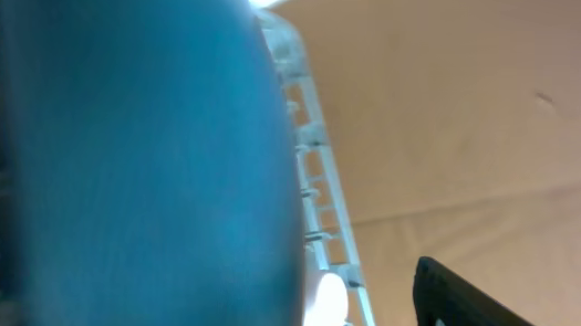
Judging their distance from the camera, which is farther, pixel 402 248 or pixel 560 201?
pixel 402 248

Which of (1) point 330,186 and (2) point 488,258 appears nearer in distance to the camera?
(1) point 330,186

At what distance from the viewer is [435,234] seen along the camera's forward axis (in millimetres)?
548

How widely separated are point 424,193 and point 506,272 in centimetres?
15.1

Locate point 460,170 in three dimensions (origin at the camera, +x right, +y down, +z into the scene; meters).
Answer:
(0.247, 0.011, 0.525)

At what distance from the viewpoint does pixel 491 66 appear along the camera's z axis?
49.7cm

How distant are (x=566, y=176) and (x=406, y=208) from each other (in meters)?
0.21

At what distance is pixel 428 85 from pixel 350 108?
125 mm

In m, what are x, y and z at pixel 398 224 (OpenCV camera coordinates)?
(0.171, 0.098, 0.571)

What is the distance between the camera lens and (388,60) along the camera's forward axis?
22.11 inches

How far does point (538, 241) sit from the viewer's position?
487 millimetres

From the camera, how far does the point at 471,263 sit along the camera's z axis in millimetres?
527

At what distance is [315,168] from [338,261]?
125mm

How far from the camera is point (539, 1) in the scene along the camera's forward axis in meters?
0.47

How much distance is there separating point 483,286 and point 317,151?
313mm

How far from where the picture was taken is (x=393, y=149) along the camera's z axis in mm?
568

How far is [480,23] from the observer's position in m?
0.50

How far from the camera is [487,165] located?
0.51 m

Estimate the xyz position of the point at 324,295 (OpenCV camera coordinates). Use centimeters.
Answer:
(3.4, 13.3, 36.2)

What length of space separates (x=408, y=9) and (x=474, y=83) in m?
0.15
